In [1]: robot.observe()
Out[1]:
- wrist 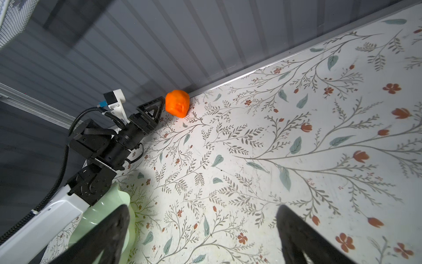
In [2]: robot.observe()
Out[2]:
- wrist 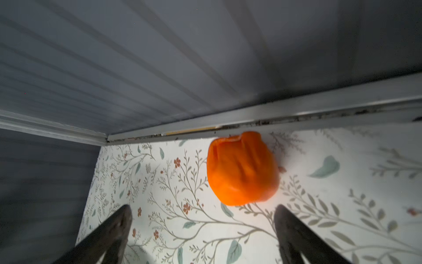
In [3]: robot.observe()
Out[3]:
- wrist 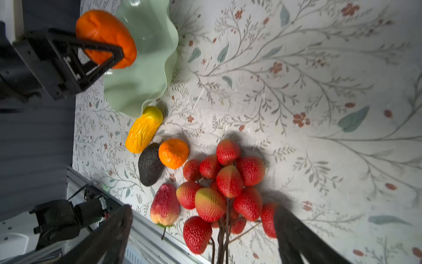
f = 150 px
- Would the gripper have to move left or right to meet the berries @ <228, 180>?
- right
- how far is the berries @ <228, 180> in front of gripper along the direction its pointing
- 7.6 centimetres
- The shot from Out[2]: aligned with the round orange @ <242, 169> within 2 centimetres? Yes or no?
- no
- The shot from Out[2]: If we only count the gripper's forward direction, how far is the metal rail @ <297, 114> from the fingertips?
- 10.8 centimetres
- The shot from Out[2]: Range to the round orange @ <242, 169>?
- 12.5 centimetres
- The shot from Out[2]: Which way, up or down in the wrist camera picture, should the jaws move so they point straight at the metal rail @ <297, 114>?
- up
